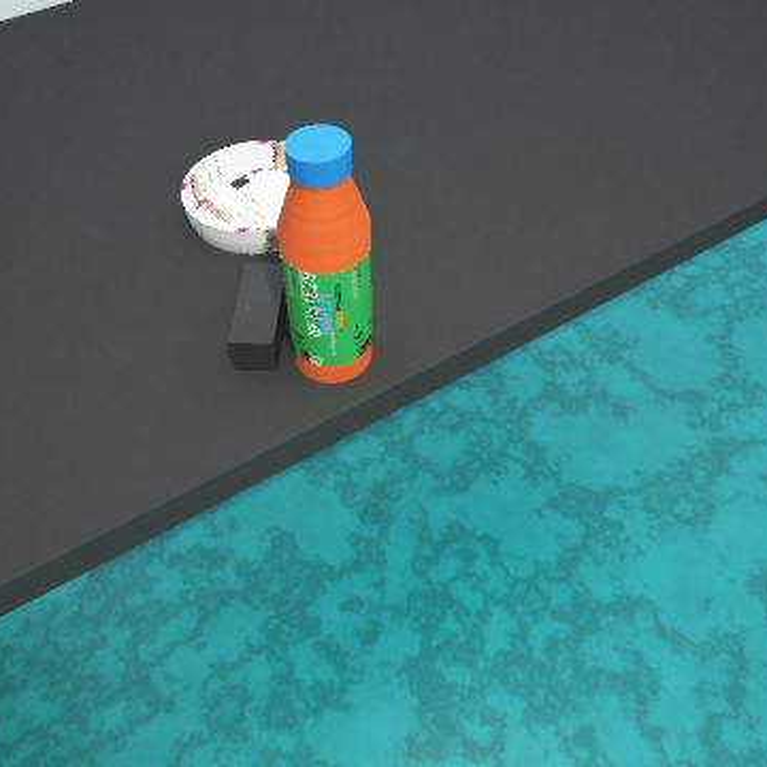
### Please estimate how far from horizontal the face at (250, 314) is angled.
Approximately 0°.

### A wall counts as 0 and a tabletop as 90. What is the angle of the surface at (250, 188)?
Approximately 90°.

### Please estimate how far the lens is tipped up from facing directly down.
Approximately 39°.

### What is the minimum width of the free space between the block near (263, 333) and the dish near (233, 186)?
Approximately 3.3 cm.

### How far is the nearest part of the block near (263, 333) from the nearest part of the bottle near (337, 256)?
Approximately 0.9 cm.

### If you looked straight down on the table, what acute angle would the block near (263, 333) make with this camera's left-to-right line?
Approximately 88°.

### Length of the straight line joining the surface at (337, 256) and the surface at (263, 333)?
Approximately 8.6 cm.

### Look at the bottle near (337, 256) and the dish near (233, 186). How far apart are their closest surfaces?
Approximately 7.6 cm.

